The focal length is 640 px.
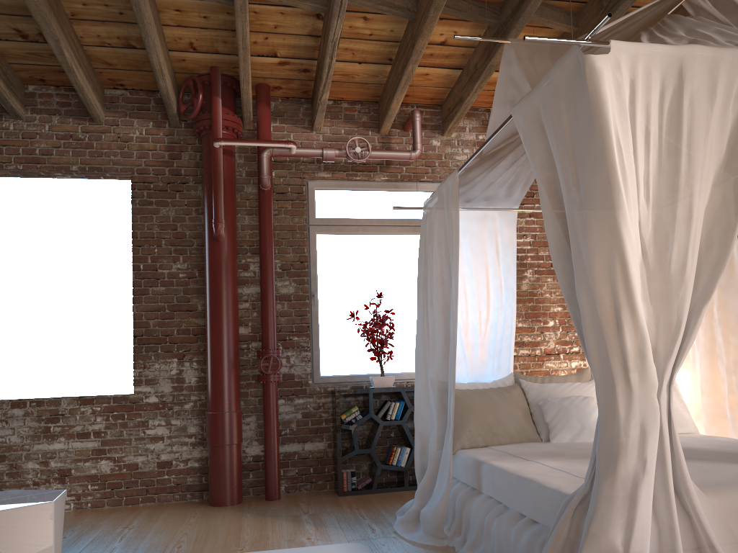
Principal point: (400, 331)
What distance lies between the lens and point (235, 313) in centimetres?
503

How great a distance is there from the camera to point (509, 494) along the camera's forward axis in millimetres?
3033

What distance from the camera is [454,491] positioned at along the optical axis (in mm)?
3735

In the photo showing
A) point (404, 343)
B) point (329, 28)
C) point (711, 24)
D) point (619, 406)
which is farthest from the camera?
point (404, 343)

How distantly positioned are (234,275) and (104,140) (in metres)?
1.55

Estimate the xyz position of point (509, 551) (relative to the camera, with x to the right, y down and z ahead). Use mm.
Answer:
(489, 986, 2839)

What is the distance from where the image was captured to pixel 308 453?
5332 mm

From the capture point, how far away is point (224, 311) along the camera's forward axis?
4966 mm

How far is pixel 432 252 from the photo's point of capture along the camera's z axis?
3930 millimetres

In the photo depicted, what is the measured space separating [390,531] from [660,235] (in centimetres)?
249

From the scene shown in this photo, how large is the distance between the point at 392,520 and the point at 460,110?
130 inches

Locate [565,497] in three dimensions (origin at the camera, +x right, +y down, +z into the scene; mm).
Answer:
(647, 652, 2488)

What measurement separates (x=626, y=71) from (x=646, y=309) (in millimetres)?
827

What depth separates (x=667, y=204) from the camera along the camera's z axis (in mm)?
2228

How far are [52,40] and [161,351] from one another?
2.31m

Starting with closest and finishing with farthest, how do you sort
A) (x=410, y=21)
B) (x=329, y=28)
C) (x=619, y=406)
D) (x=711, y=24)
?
(x=619, y=406) < (x=711, y=24) < (x=329, y=28) < (x=410, y=21)

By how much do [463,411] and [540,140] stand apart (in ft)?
6.34

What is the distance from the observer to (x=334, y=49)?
4274mm

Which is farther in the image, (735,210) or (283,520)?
(283,520)

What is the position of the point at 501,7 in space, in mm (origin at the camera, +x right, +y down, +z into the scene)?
(678, -2199, 4312)

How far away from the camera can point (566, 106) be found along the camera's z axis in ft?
7.64

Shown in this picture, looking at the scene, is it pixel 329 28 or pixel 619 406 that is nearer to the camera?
pixel 619 406

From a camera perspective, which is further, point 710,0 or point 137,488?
point 137,488
